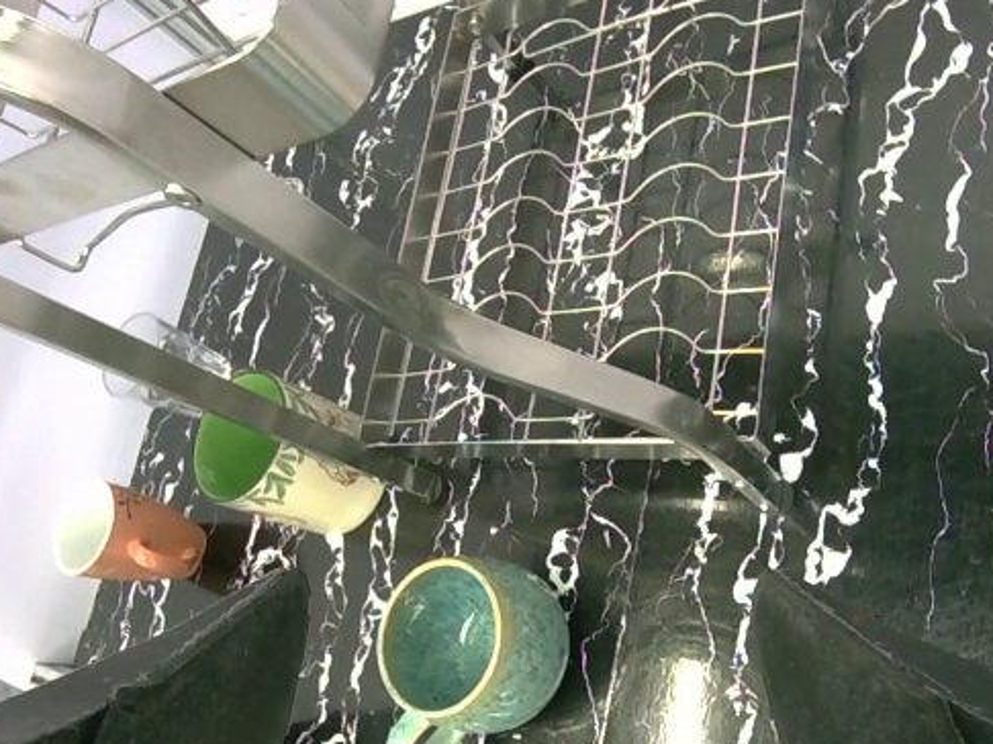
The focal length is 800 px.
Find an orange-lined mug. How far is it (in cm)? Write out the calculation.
Position in the image: (113, 532)
Endpoints: (126, 580), (134, 490)
Size in pixels = sqrt((134 - 126)**2 + (580 - 490)**2) = 90 px
True size ~ 7.5 cm
Distance = focal length * true size / size in pixels = 800 * 7.5 / 90 = 66.7 cm
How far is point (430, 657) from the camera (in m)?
0.530
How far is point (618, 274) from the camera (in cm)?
57.3
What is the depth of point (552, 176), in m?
0.631
